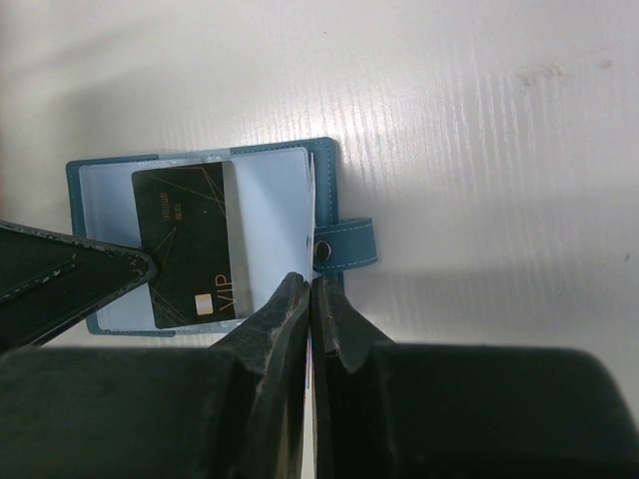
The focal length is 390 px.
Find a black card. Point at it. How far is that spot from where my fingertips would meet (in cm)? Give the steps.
Where the fingertips would meet: pixel (310, 285), depth ≈ 14.9 cm
Black card: pixel (185, 245), depth ≈ 20.7 cm
Ahead = object depth - fingertip depth = 20.7 - 14.9 = 5.8 cm
Right of the fingertips ≈ -6.7 cm
Down from the fingertips ≈ -1.4 cm
Distance = sqrt(ahead^2 + right^2 + down^2) = sqrt(5.8^2 + (-6.7)^2 + (-1.4)^2) = 9.0 cm
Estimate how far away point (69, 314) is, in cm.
17.9
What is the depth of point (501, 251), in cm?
17.8
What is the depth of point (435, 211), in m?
0.184
